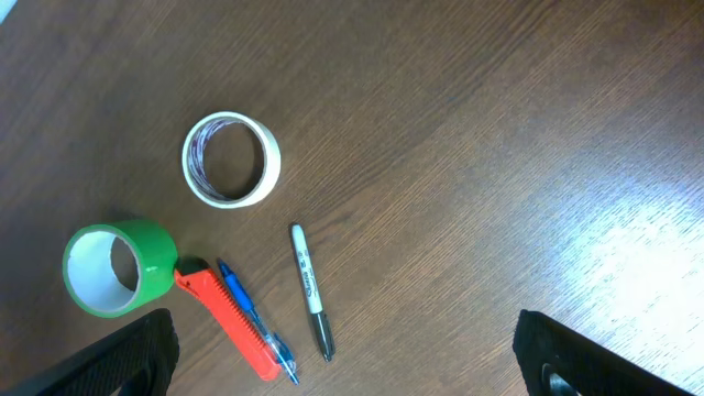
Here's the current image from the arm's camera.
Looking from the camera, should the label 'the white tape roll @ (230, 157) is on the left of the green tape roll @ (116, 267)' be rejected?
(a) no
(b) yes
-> b
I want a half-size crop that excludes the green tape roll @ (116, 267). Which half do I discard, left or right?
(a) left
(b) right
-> a
